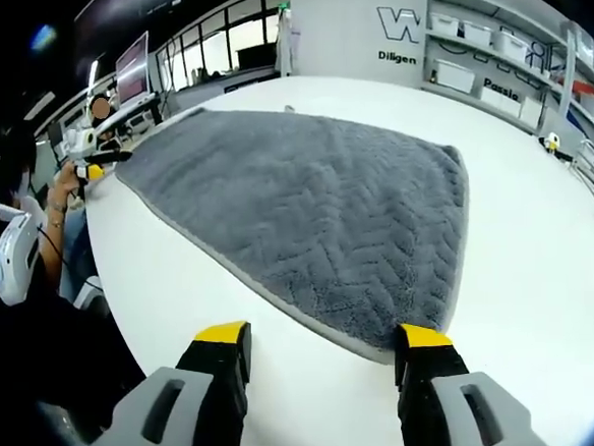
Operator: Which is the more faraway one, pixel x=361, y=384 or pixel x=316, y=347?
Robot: Pixel x=316, y=347 sits farther back.
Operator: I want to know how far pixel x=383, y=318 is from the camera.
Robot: Around 4.8 inches.
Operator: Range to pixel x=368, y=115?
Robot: Around 16.0 inches.
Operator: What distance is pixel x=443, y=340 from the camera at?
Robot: Estimated at 2.8 inches.
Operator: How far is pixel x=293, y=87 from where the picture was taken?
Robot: Maybe 29.4 inches.
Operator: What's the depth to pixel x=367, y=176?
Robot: 8.7 inches from the camera.
